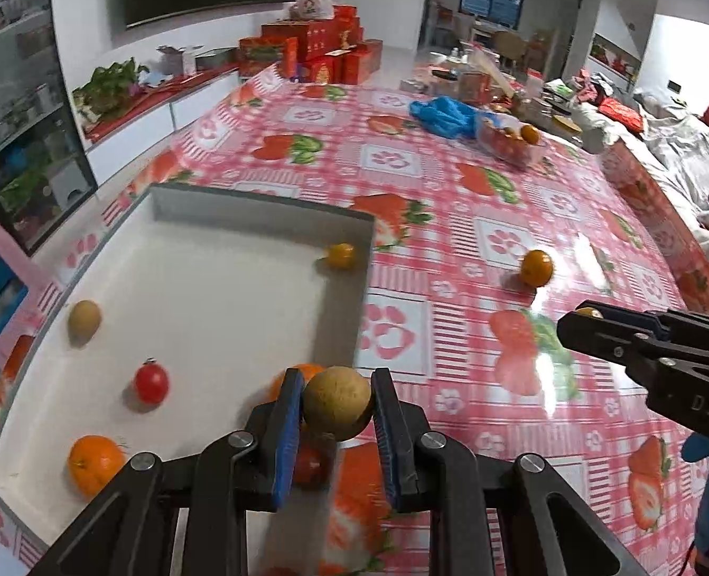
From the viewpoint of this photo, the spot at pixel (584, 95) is 1.928 m away.
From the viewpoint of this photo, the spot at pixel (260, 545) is 0.125 m away.
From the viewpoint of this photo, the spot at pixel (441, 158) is 0.405 m away.
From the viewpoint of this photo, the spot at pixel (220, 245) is 0.256 m away.
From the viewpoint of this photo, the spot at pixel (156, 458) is 0.063 m away.
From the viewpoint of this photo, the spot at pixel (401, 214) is 0.314 m away.
